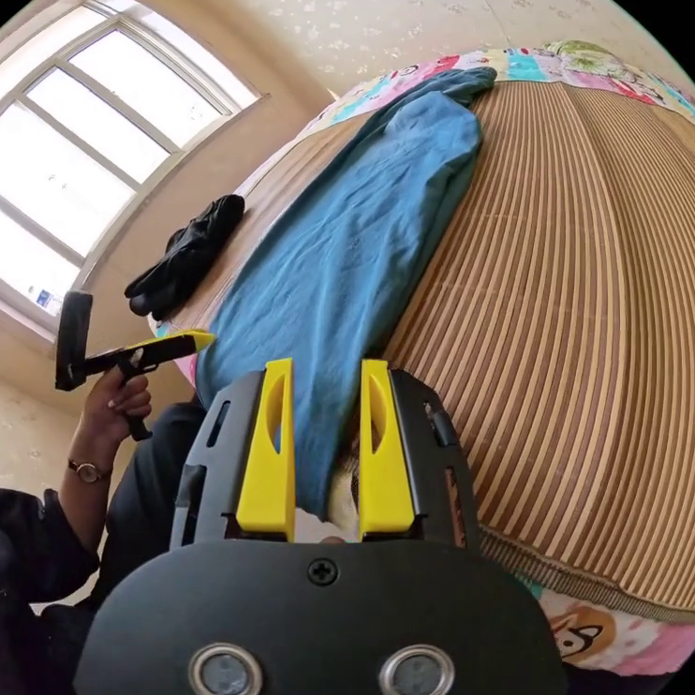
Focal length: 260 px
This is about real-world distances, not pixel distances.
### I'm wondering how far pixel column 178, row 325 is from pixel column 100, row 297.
0.990 m

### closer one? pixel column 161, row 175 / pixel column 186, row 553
Pixel column 186, row 553

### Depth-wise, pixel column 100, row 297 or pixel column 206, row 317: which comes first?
Pixel column 206, row 317

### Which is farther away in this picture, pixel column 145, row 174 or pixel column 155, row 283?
Pixel column 145, row 174

